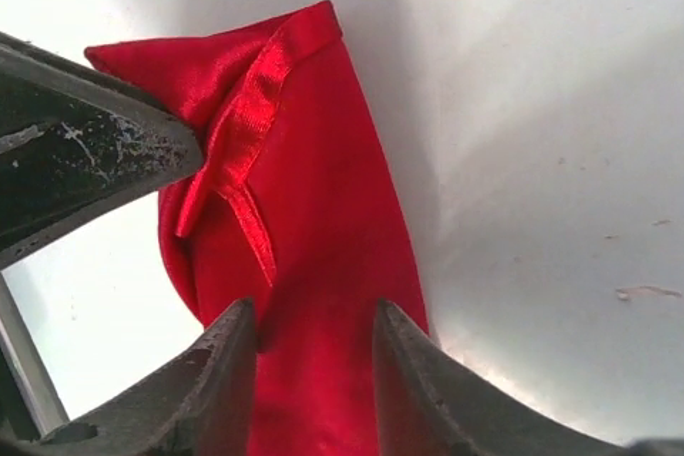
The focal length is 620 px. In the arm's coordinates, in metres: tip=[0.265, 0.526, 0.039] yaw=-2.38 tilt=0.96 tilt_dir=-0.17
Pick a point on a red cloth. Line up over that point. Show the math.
Red cloth: pixel (282, 230)
Spot straight below the gripper: (330, 305)
Error right in the image ≈ -0.012 m
Error up in the image ≈ 0.018 m
Image right, in the arm's axes = (cos(yaw), sin(yaw)) = (cos(-2.38), sin(-2.38)) = (-0.724, -0.690)
Image up, in the arm's axes = (-sin(yaw), cos(yaw)) = (0.690, -0.724)
Move = error right * image right + error up * image up = -0.012 * (-0.724, -0.690) + 0.018 * (0.690, -0.724) = (0.021, -0.005) m
New position = tip + move = (0.265, 0.526) + (0.021, -0.005) = (0.286, 0.521) m
Distance to move = sqrt(0.021^2 + (-0.005)^2) = 0.022 m
Already lined up (within 0.02 m)? 0.022 >= 0.02, so no
